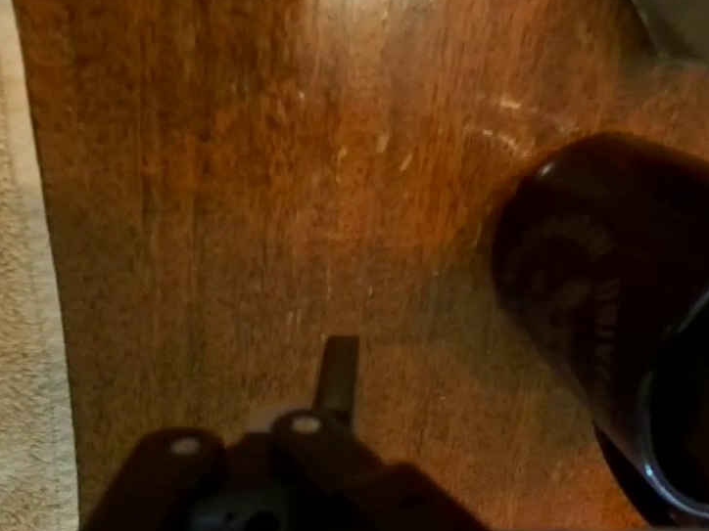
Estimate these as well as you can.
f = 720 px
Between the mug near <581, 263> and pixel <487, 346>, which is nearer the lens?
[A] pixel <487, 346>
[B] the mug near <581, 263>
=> [B]
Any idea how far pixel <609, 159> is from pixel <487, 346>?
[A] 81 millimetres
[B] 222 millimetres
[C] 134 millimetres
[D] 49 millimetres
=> [A]
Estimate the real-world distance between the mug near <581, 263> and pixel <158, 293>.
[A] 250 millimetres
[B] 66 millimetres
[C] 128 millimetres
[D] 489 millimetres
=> [C]
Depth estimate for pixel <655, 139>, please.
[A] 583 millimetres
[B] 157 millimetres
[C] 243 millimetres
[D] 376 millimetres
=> [C]
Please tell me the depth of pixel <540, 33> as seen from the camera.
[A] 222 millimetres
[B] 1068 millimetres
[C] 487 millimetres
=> [A]
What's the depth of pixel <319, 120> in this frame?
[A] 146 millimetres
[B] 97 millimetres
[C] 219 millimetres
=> [C]
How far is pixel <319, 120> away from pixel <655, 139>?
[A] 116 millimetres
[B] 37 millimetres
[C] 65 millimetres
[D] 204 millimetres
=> [A]
